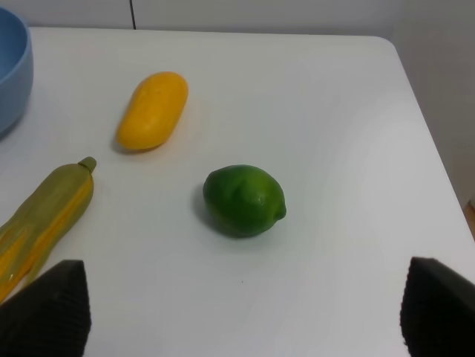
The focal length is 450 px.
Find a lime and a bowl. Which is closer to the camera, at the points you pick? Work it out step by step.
Lime: at (245, 200), depth: about 41.6 cm
Bowl: at (15, 41), depth: about 54.0 cm
Compare the depths: 41.6 < 54.0
Closer: lime
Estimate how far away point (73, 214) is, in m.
0.449
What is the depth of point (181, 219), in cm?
47.4
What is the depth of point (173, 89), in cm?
54.0
